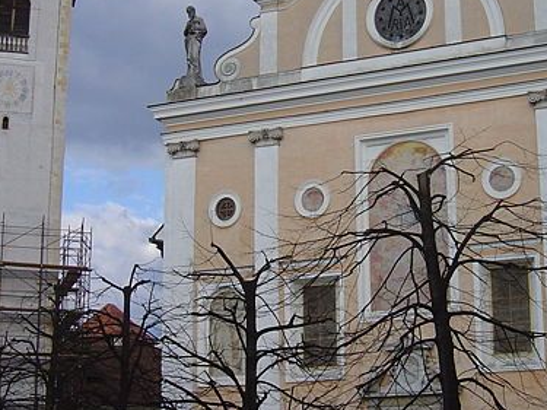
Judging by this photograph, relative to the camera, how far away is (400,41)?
103 ft

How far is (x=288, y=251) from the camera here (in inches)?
1239

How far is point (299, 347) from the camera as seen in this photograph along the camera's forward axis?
2096 centimetres

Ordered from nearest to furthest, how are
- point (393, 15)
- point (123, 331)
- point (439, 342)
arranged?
point (439, 342), point (123, 331), point (393, 15)

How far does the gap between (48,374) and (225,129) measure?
8205 millimetres

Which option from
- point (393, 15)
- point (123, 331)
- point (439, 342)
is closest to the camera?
point (439, 342)

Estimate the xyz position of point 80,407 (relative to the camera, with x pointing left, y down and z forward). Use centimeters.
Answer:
(482, 507, 3198)

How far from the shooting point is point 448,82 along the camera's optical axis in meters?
30.4

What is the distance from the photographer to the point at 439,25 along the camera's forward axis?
30.9 meters

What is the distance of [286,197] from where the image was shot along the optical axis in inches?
1268

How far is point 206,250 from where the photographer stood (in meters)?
32.8

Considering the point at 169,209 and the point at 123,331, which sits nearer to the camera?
the point at 123,331

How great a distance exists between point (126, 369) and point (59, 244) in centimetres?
1825

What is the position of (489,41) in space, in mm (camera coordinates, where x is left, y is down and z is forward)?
(-5202, -3934, 29992)

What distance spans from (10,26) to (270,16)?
15.0m

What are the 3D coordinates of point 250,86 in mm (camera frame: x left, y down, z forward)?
(617, -3120, 33113)

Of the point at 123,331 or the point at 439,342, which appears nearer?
the point at 439,342

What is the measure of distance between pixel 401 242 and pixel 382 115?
10.9 ft

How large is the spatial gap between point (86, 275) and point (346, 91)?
1526cm

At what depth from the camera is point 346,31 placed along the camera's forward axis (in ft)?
106

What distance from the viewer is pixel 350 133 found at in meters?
31.6

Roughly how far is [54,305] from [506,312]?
593 inches
